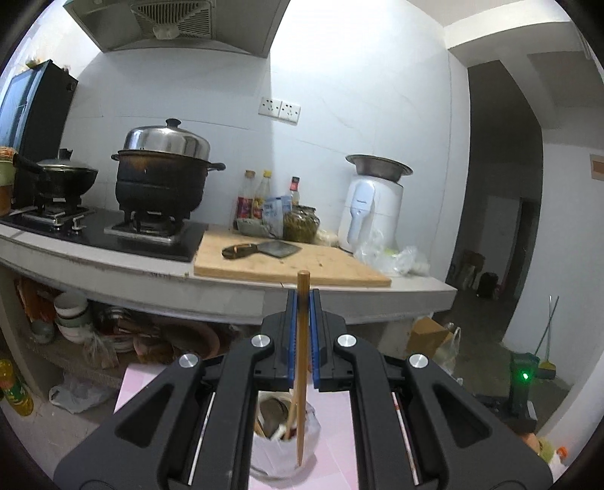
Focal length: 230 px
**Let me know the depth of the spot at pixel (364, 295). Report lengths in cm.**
about 48.5 cm

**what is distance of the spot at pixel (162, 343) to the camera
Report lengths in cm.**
about 54.6 cm

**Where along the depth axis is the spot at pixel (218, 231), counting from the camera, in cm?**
about 70.6 cm

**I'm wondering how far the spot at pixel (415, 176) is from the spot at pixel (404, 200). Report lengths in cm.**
about 15.9 cm

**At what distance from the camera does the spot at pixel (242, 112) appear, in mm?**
about 829 mm

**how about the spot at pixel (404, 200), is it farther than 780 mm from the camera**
yes

